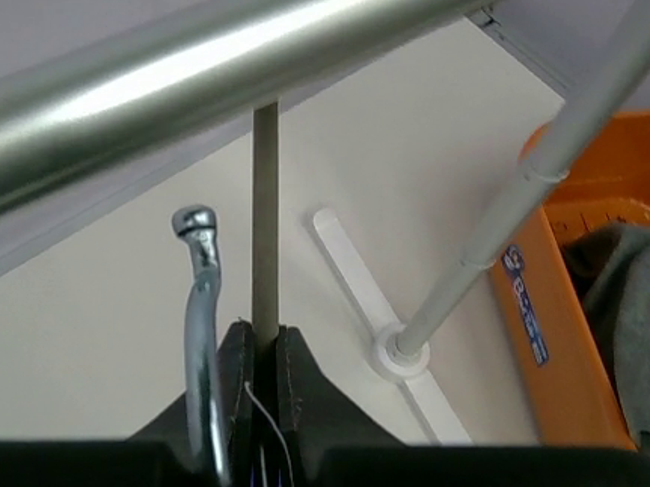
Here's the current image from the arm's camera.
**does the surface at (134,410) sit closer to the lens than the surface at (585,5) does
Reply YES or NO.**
YES

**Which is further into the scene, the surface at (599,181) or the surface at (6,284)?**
the surface at (599,181)

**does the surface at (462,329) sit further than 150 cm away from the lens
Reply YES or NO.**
NO

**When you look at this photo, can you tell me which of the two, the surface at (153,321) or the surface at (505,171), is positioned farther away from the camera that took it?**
the surface at (505,171)

